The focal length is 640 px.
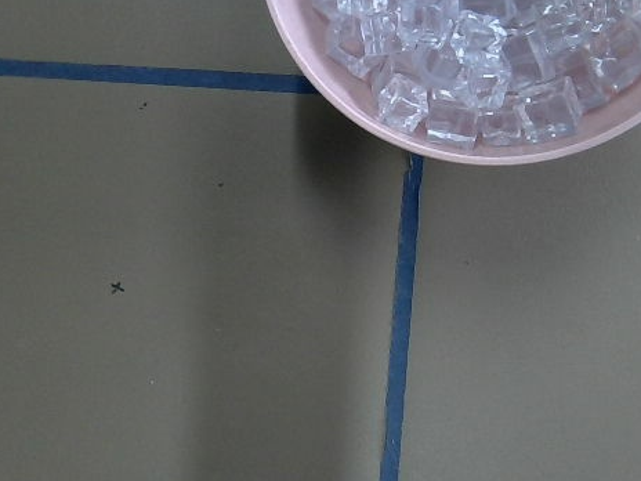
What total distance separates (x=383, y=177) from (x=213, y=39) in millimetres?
128

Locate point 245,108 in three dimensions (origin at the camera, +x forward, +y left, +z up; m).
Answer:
(0.372, 0.044, 0.077)

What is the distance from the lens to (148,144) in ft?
1.252

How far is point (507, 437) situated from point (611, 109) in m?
0.187

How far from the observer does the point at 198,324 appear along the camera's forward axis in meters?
0.379

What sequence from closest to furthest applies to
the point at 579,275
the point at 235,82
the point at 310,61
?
the point at 310,61 < the point at 579,275 < the point at 235,82

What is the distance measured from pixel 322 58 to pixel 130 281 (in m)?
0.179

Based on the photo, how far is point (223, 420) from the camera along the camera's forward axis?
14.89 inches

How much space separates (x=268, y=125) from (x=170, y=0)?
94 mm

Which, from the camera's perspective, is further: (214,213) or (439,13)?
(214,213)

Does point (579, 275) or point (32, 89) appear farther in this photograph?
point (32, 89)

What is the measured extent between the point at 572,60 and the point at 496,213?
9.6 centimetres

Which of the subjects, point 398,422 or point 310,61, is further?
point 398,422

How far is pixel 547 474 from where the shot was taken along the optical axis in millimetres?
351

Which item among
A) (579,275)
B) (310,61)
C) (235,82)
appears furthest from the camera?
(235,82)

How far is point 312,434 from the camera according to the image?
14.58 inches

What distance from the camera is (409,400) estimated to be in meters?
0.361

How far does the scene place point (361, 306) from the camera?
0.365 metres

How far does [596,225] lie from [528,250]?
0.039 metres

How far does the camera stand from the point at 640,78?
0.278 meters

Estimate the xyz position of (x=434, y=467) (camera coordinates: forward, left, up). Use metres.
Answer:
(0.360, -0.064, -0.128)

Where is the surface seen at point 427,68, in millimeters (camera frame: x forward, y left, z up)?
(297, -51, 82)

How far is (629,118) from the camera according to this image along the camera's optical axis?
0.249m
